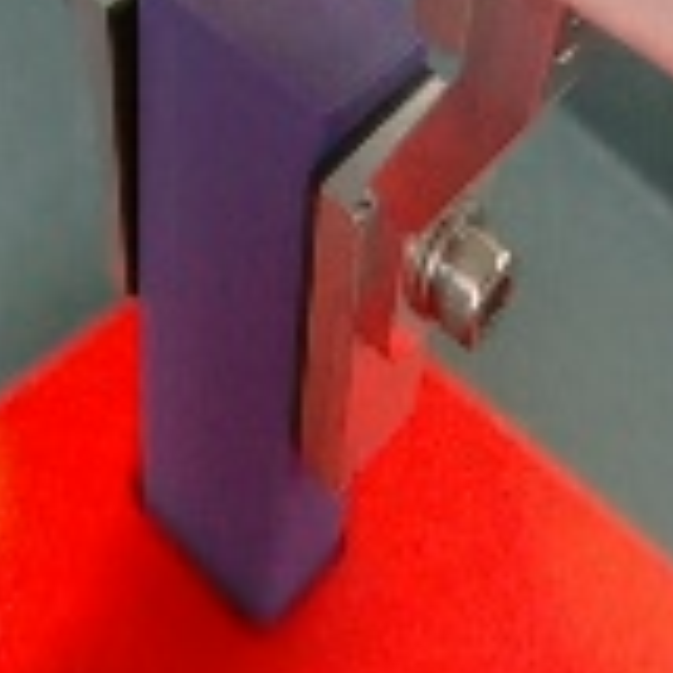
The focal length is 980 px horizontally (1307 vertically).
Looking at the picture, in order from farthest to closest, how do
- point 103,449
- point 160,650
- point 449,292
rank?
point 103,449, point 160,650, point 449,292

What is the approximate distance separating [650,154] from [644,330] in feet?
0.183

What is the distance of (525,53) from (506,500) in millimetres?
83

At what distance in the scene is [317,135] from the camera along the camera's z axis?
0.421 feet

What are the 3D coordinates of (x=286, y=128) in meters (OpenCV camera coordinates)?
(-0.007, -0.020, 0.131)

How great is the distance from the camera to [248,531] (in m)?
0.165

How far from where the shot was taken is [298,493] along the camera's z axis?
0.163m

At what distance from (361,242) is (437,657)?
0.061 metres

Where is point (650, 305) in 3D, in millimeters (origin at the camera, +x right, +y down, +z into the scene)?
(89, -6, 297)

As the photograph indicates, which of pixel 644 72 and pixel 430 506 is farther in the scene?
pixel 644 72

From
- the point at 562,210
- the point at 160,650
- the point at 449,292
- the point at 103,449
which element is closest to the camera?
the point at 449,292

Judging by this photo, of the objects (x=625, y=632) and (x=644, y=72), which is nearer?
(x=625, y=632)

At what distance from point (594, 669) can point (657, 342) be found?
0.454 feet

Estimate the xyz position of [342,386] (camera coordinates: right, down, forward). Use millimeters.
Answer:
(1, 6, 142)

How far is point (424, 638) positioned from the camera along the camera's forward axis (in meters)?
0.164

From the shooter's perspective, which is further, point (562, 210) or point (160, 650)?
point (562, 210)

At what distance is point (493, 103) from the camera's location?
4.73 inches

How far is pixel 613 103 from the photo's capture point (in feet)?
1.102

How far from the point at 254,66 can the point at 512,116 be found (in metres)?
0.034

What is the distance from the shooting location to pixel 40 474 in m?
0.175

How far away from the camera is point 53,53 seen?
1.136 ft

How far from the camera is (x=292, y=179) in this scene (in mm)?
133

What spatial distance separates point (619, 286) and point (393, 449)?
13.7cm
